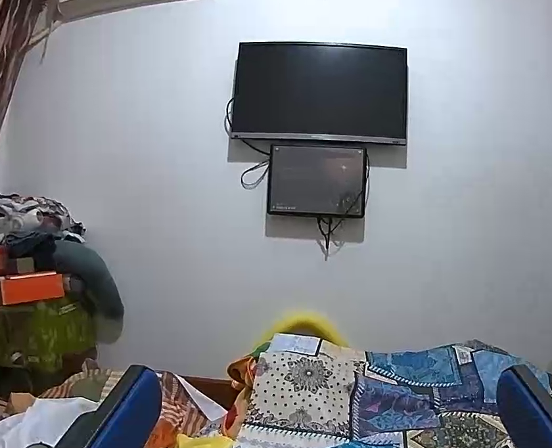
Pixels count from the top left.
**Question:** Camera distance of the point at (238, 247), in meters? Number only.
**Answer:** 1.751

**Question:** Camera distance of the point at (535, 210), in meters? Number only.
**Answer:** 1.584

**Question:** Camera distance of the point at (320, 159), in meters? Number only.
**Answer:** 1.626

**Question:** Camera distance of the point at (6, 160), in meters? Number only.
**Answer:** 1.893

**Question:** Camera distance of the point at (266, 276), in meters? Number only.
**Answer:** 1.740

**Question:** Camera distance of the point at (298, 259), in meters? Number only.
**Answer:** 1.723

